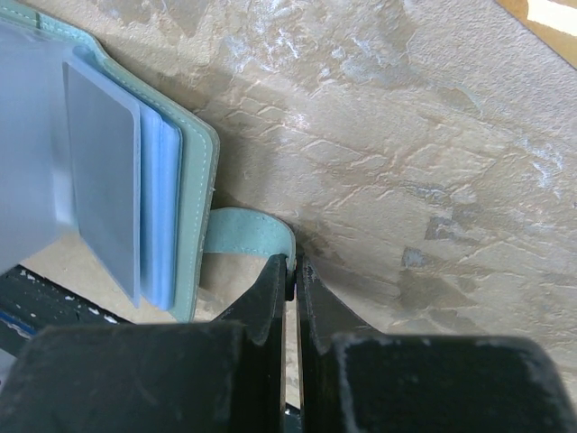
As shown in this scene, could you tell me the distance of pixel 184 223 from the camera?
0.466ft

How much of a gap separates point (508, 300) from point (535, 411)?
11.4cm

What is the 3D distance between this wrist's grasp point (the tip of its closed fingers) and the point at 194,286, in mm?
46

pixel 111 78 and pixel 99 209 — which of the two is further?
pixel 99 209

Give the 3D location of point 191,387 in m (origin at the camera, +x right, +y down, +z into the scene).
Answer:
(-0.009, 0.014, 0.030)

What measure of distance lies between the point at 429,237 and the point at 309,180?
0.05 metres

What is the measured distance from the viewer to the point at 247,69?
4.80 inches

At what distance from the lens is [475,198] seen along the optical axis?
0.376 ft

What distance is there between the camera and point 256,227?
0.15 meters

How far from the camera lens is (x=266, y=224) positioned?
5.87 inches

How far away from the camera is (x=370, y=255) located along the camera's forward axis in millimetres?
139

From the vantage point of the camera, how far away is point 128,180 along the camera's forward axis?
138 millimetres

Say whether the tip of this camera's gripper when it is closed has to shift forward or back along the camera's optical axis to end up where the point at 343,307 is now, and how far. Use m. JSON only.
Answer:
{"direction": "back", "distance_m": 0.057}

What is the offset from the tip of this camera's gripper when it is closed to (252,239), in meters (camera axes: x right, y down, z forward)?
(-0.017, -0.010, 0.005)

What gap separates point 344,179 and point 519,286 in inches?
2.83

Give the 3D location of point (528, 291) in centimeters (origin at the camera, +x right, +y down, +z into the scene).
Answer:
(8.2, 2.4, 12.3)

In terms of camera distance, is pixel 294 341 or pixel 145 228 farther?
pixel 294 341

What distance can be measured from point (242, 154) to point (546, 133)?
10.0cm

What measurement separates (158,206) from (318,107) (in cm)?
7.2

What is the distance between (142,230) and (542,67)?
148 mm

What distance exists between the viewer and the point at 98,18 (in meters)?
0.13

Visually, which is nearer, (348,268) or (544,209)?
(544,209)

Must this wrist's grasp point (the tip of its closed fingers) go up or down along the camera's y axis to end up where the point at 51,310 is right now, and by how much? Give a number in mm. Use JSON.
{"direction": "down", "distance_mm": 45}

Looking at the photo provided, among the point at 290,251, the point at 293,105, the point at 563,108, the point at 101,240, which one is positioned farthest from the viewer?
the point at 101,240

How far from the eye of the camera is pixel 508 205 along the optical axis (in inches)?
4.41

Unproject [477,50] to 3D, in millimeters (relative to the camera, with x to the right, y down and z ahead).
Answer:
(50, -47, 97)

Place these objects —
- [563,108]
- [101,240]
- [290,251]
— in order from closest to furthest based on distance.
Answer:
[563,108] → [290,251] → [101,240]
